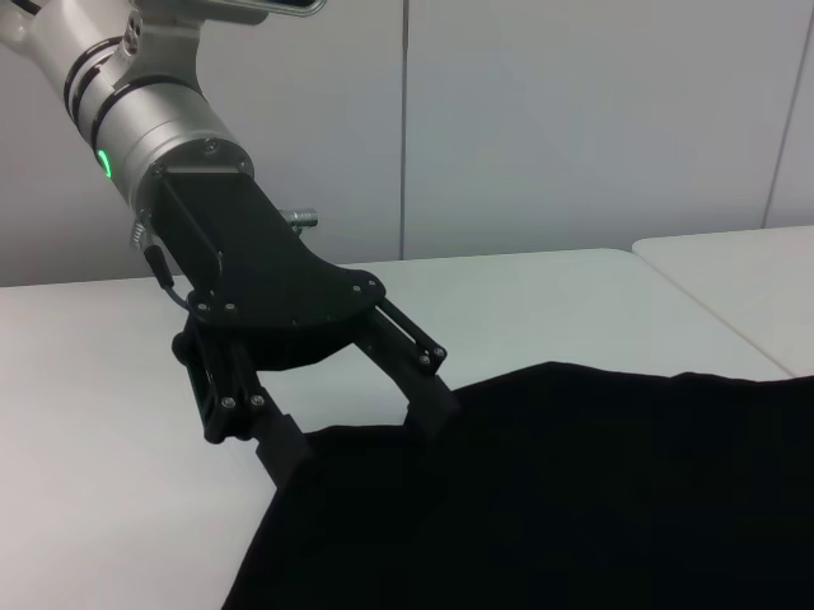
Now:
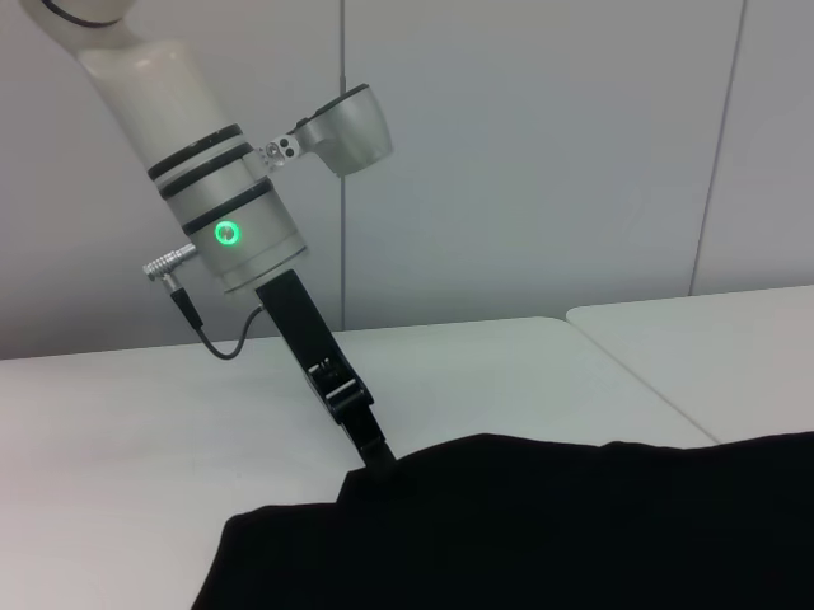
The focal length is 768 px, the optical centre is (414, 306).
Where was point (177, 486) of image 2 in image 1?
hidden
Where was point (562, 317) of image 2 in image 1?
[628, 248]
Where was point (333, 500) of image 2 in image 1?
[400, 423]
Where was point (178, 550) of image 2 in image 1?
[249, 468]
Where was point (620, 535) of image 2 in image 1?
[692, 465]
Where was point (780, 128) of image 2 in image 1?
out of view
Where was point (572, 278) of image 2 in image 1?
[639, 210]
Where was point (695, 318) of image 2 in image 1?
[768, 251]
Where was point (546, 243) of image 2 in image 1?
[612, 172]
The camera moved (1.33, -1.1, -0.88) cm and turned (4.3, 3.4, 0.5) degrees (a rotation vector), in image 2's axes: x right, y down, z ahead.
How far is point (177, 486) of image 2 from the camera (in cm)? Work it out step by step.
In image 1: hidden, so can't triangulate
Depth ≈ 49.0 cm
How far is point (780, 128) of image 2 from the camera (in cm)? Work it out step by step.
In image 1: out of view, so can't triangulate
Depth ≈ 80.1 cm
